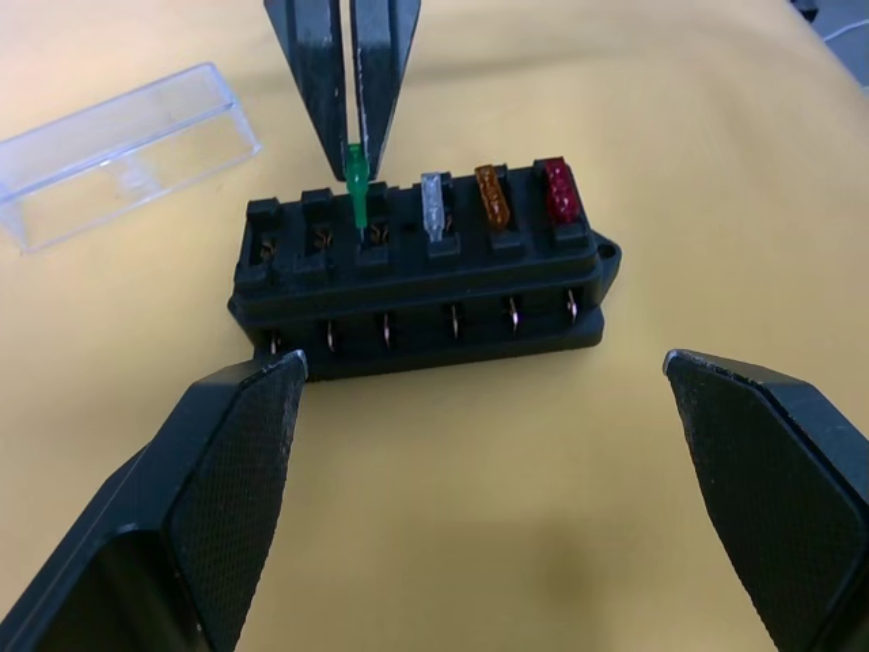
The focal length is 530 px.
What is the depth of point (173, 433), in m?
0.066
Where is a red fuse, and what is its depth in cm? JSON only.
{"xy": [486, 177], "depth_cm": 14.3}
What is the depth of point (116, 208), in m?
0.199
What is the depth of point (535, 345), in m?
0.143
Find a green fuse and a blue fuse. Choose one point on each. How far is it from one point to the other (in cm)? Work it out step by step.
Green fuse: at (357, 166), depth ≈ 14.2 cm
Blue fuse: at (432, 196), depth ≈ 13.9 cm
Gap in the image plane ≈ 2.2 cm
Depth gap = 14.2 - 13.9 = 0.3 cm
Distance = √(gap in the image plane² + depth gap²) = √(2.2² + 0.3²) = 2.2 cm
